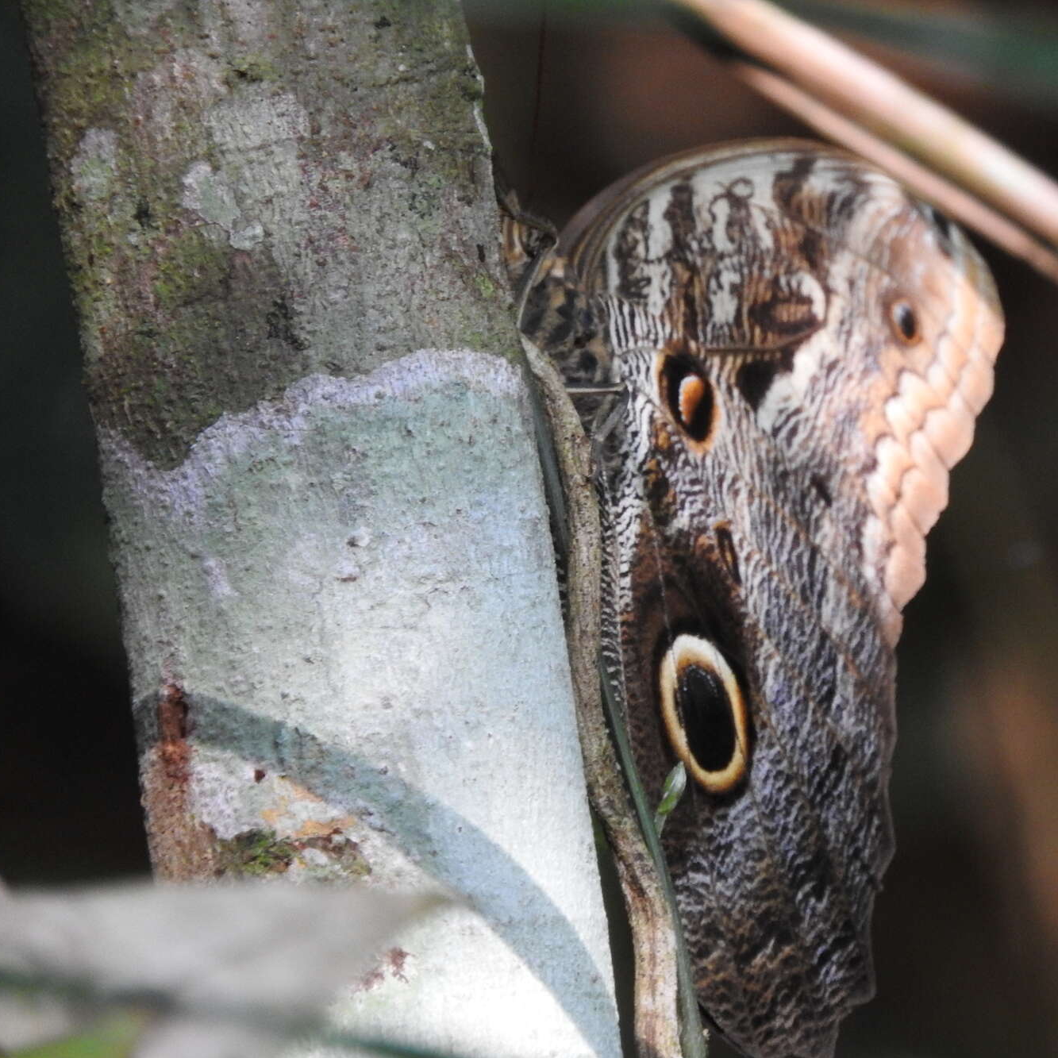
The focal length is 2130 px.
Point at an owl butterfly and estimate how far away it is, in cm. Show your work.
Pixel: (765, 531)
Opposite edges: (765, 140), (779, 1057)
Apparent size = √((779 - 765)² + (1057 - 140)²) = 917 px
Real size ≈ 9.0 cm
Distance from the camera = focal length · real size / apparent size = 2130 · 9.0 / 917 = 20.9 cm
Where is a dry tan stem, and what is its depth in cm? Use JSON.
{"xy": [941, 191], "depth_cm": 17.8}
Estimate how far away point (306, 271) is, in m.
0.137
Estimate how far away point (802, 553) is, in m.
0.212
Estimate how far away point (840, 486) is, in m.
0.213
